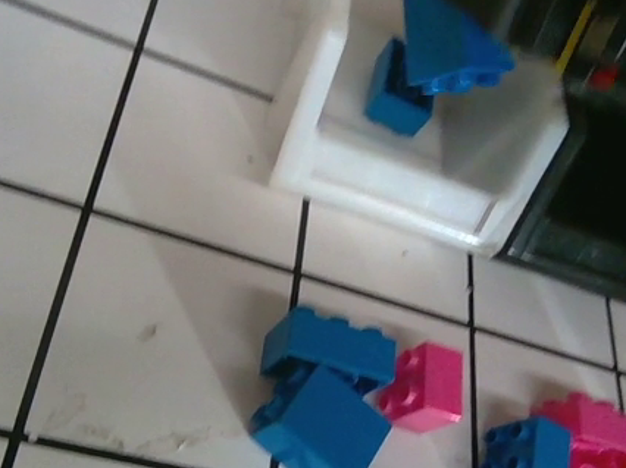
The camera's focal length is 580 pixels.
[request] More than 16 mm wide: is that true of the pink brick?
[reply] yes
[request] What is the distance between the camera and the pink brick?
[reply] 241 mm.
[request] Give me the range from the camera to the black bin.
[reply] The camera is 295 mm from the black bin.
